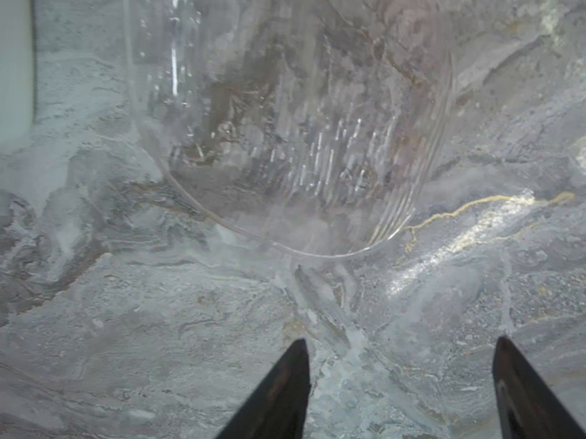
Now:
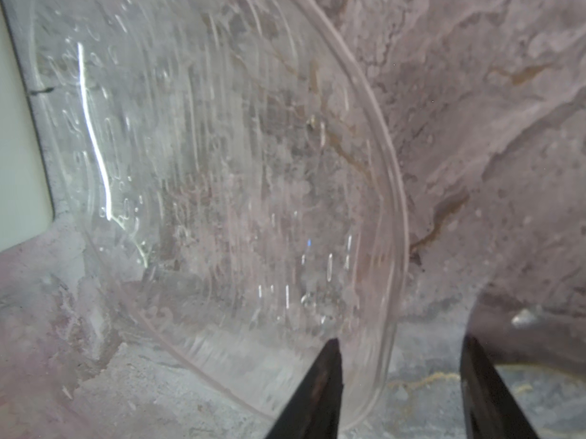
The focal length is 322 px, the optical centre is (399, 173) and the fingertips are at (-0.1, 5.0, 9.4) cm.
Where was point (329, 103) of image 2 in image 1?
[391, 30]
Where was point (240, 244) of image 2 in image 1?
[289, 135]
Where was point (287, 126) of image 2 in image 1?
[354, 44]
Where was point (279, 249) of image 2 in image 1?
[326, 137]
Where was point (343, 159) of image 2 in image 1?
[394, 69]
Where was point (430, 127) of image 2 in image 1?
[457, 51]
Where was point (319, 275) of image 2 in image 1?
[358, 155]
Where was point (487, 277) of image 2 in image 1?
[477, 144]
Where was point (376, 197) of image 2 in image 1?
[414, 95]
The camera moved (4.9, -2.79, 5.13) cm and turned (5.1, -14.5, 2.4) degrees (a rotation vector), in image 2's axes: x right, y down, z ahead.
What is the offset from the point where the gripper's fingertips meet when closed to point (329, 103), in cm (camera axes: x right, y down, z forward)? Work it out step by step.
Same point in image 1: (391, 30)
Lens distortion: small
With the camera's turn undone = (391, 30) rotated by (-5.1, 14.5, -2.4) degrees = (467, 59)
Parallax in x = 467 - 329 = 138 px
Pixels from centre = 467 - 399 = 68 px
Depth = (focal length · move right - pixels from centre · move ahead) / parallax = (322 · 4.9 - 68 · 5.13) / 138 = (1577.8 - 348.84) / 138 = 1228.96 / 138 = 8.9 cm
Right of the camera = (x - centre x) · depth / focal length = (329 - 399) · 8.9 / 322 = -1.9 cm
Down from the camera = (y - centre y) · depth / focal length = (103 - 173) · 8.9 / 322 = -1.9 cm
From the fingertips = (right, down, depth) - fingertips = (-1.9, -1.9, 8.9) - (-0.1, 5.0, 9.4) = (-1.8, -6.9, -0.5) cm
If I closed now, would that point be between the fingertips? no
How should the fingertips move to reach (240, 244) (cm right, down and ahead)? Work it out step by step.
Same point in image 1: (289, 135)
Lens distortion: small
With the camera's turn undone = (289, 135) rotated by (-5.1, 14.5, -2.4) degrees = (374, 168)
Parallax in x = 374 - 240 = 134 px
Pixels from centre = 374 - 399 = -25 px
Depth = (focal length · move right - pixels from centre · move ahead) / parallax = (322 · 4.9 - (-25) · 5.13) / 134 = (1577.8 - (-128.25)) / 134 = 1706.05 / 134 = 12.7 cm
Right of the camera ≈ -6.3 cm
Down from the camera ≈ 2.6 cm
From the fingertips = (right, down, depth) - fingertips = (-6.3, 2.6, 12.7) - (-0.1, 5.0, 9.4) = (-6.2, -2.4, 3.3) cm
If I closed now, would that point be between the fingertips? no
